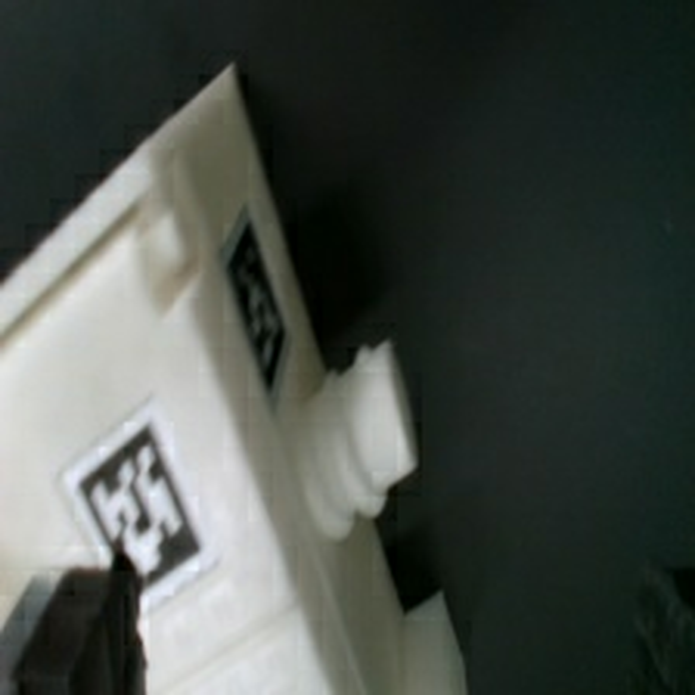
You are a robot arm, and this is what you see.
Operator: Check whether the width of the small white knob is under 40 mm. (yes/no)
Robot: yes
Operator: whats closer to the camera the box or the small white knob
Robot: box
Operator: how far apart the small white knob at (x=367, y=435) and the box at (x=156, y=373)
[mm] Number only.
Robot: 49
